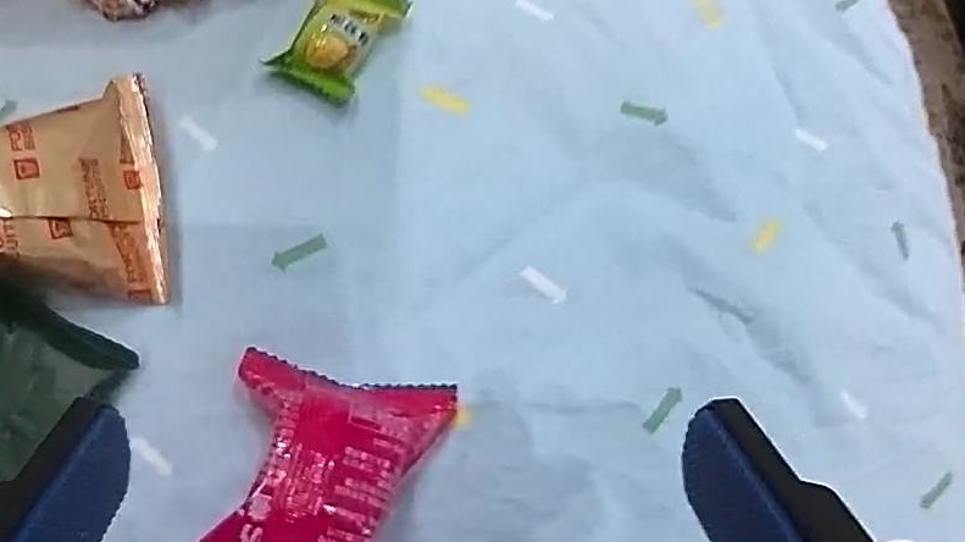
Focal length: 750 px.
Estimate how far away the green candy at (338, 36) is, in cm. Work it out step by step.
Real size: about 2.3 cm
Edge pixels: (305, 15), (368, 55)
Size in the image = sqrt((368 - 305)^2 + (55 - 15)^2) = 75 px
Depth = focal length * real size / size in the image = 750 * 2.3 / 75 = 23.0 cm
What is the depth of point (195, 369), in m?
0.192
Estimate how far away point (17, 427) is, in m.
0.172
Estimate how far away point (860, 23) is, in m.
0.261
